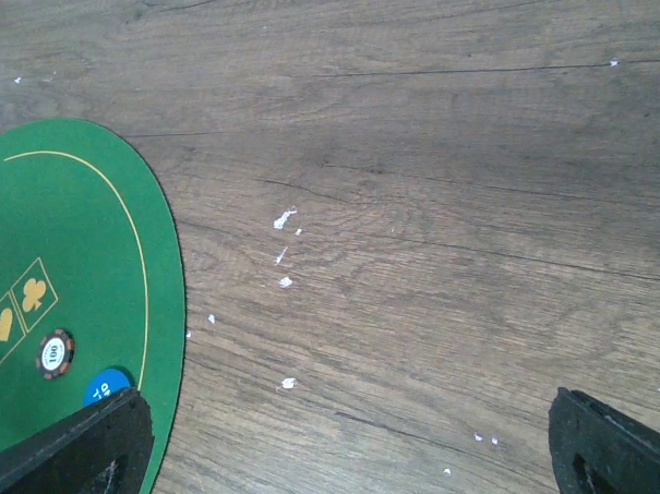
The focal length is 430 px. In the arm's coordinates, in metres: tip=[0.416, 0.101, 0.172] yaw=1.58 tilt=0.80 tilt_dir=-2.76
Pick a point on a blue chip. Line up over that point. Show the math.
Blue chip: pixel (109, 381)
Going straight down, the gripper lands at: (449, 400)
Gap right in the image: about -0.251 m
Gap up in the image: about 0.010 m
Image right, in the arm's axes = (cos(yaw), sin(yaw)) = (cos(1.58), sin(1.58)) = (-0.009, 1.000)
Image up, in the arm's axes = (-sin(yaw), cos(yaw)) = (-1.000, -0.009)
Move = gap right * image right + gap up * image up = -0.251 * (-0.009, 1.000) + 0.010 * (-1.000, -0.009) = (-0.008, -0.251) m
New position = tip + move = (0.416, 0.101) + (-0.008, -0.251) = (0.408, -0.150) m
Distance to move = sqrt((-0.008)^2 + (-0.251)^2) = 0.251 m
Lined up before moving (within 0.02 m)? 0.251 >= 0.02, so no
